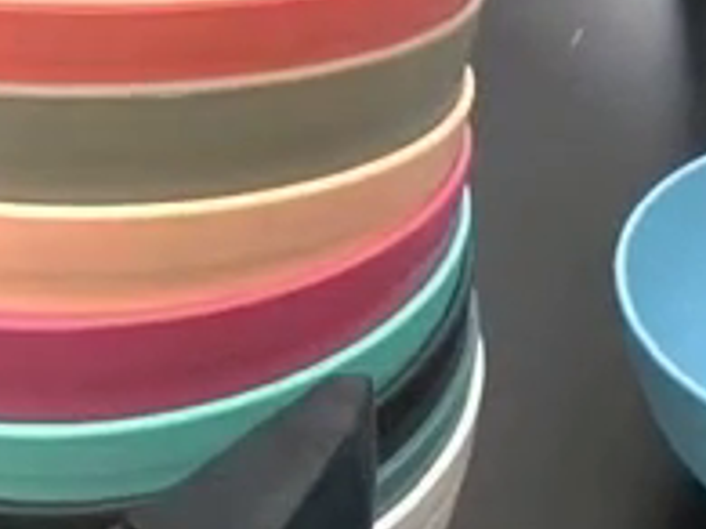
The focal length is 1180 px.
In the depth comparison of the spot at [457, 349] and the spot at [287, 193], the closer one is the spot at [287, 193].
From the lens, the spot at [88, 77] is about 17.7 centimetres away.
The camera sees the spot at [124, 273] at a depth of 19.2 centimetres.
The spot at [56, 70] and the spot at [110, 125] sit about 1.1 centimetres from each other.
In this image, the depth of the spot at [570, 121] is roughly 52.7 centimetres.
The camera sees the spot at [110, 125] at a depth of 18.0 centimetres.
